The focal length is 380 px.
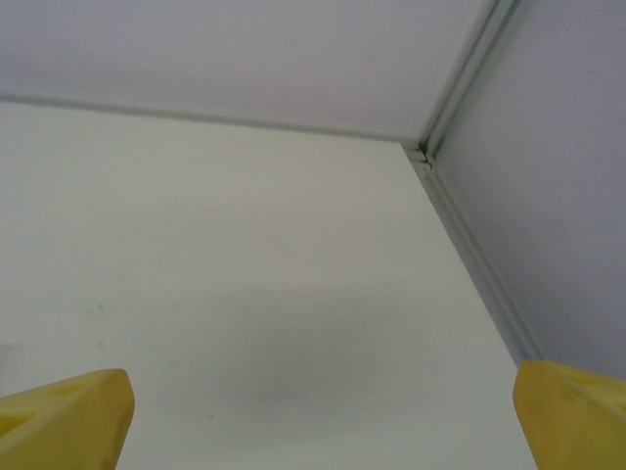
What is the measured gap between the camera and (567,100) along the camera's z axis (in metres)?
0.382

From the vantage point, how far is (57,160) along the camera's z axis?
369 mm

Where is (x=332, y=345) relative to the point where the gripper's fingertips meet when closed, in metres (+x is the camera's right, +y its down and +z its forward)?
(0.012, 0.052, 0.210)

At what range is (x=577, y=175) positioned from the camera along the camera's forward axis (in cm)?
37.2

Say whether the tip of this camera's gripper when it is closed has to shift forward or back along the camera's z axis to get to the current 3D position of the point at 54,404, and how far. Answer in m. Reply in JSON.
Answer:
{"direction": "back", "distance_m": 0.021}

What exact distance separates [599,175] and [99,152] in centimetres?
49.0

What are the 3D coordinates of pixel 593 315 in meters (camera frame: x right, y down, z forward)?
(0.265, 0.077, 0.361)

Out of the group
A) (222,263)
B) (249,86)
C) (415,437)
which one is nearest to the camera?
(415,437)

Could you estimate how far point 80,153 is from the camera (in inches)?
15.06

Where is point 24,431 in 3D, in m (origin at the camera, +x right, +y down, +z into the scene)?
(-0.050, 0.034, 0.065)

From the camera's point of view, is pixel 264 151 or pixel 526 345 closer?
pixel 526 345

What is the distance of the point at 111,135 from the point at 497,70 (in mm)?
452

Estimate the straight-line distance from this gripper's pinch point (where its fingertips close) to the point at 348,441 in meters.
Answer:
0.197

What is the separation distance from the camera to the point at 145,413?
0.242 metres

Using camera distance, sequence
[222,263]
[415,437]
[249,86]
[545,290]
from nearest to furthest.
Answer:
[415,437] < [222,263] < [545,290] < [249,86]

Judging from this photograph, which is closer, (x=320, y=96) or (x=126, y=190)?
(x=126, y=190)

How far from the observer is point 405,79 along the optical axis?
487mm

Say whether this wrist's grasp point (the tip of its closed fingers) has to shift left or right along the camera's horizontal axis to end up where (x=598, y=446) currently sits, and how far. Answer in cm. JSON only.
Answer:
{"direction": "right", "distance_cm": 5.0}

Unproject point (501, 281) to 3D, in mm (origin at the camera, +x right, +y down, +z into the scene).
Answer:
(207, 52, 423)

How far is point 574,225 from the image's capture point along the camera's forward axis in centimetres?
37.7

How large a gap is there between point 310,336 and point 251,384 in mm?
60

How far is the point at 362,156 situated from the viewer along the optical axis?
49.3 centimetres

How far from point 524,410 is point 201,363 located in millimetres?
229

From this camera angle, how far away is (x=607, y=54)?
34.8 centimetres

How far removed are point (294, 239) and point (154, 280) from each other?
13.1cm

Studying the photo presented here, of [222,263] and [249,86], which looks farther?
[249,86]

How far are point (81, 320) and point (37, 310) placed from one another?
3.1 centimetres
